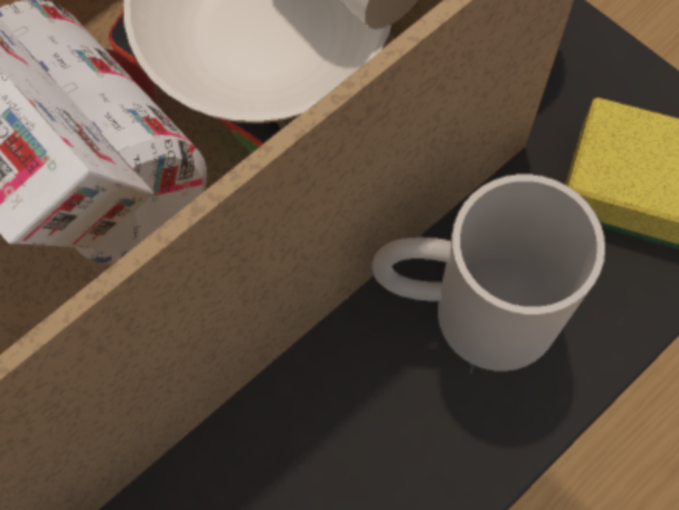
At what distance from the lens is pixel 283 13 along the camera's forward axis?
0.478m

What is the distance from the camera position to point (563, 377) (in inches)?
20.40

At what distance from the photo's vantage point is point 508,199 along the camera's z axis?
0.457m

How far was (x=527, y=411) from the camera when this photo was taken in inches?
20.19

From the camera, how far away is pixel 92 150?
0.338 meters

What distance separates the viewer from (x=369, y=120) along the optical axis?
1.183 ft

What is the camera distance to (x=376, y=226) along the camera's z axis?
473 millimetres

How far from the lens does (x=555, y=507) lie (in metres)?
1.340

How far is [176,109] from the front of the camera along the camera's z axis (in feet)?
1.900
